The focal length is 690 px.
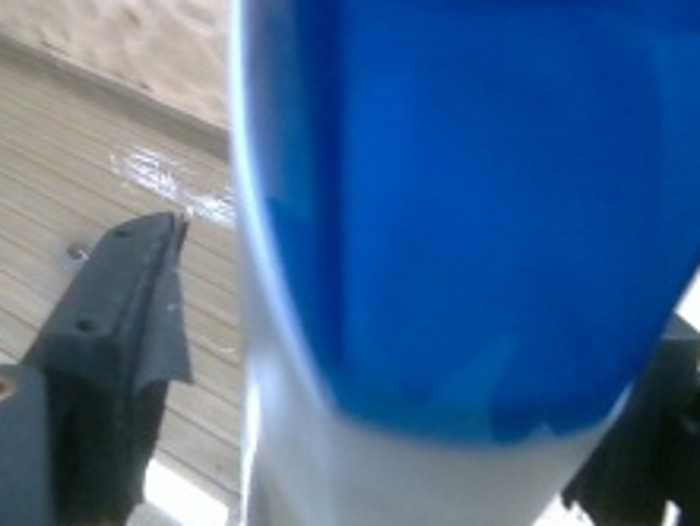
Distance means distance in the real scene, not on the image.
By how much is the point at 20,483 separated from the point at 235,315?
15.4 cm

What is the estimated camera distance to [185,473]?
17.8 cm

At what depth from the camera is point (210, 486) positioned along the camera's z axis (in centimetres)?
17.8

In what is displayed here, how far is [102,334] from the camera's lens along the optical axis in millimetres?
68

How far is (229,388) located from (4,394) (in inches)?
5.24

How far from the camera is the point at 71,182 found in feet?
0.752

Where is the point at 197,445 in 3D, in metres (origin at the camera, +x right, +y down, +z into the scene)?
(-0.041, 0.048, 0.183)

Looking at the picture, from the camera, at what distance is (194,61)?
9.31 inches

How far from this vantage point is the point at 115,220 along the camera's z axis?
223mm

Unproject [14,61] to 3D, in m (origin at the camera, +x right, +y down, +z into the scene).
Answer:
(-0.136, -0.082, 0.262)

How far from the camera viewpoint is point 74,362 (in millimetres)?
67

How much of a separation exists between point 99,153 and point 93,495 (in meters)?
0.190

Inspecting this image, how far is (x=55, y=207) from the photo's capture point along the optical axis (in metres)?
0.223

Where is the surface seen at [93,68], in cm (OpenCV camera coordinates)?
(-10.3, -7.8, 26.2)

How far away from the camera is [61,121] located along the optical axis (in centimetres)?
24.5

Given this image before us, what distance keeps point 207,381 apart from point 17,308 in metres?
0.063

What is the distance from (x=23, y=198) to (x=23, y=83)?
60 mm
